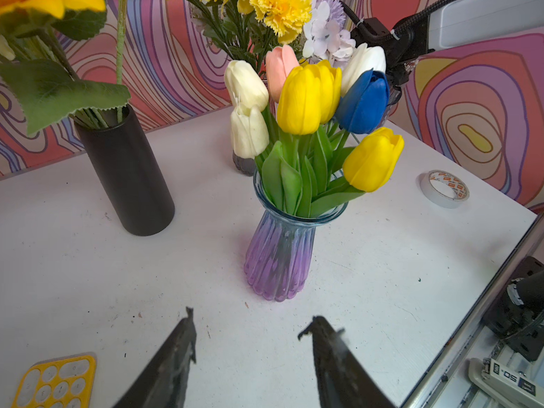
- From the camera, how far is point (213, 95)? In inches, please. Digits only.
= 27.0
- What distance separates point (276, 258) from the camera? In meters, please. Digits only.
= 0.309
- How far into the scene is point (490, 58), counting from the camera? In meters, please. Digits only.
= 0.582
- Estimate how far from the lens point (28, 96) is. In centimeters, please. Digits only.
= 11.7
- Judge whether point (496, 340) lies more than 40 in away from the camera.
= no
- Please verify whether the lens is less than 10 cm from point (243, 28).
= no
